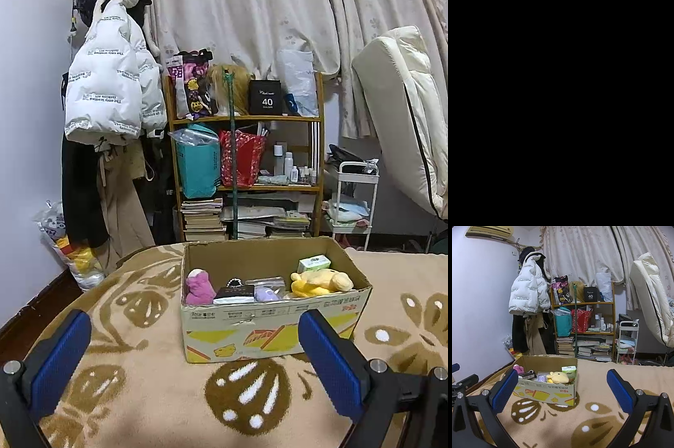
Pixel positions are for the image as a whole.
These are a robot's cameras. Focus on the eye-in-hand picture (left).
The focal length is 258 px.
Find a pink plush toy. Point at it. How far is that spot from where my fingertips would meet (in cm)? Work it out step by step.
Where the fingertips would meet: at (194, 306), depth: about 13.1 cm
Pink plush toy: at (198, 286), depth: about 31.6 cm
Ahead = object depth - fingertip depth = 31.6 - 13.1 = 18.5 cm
Right of the fingertips: about 0.5 cm
Down from the fingertips: about 2.4 cm
Distance = sqrt(ahead^2 + right^2 + down^2) = sqrt(18.5^2 + 0.5^2 + 2.4^2) = 18.7 cm
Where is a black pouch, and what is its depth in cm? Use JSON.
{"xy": [233, 290], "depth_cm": 30.4}
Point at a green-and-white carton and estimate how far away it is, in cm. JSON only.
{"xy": [313, 263], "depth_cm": 38.0}
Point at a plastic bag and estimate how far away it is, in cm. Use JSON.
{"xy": [72, 253], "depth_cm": 109.3}
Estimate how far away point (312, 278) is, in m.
0.30
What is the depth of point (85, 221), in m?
1.04
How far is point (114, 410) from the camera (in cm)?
25.8
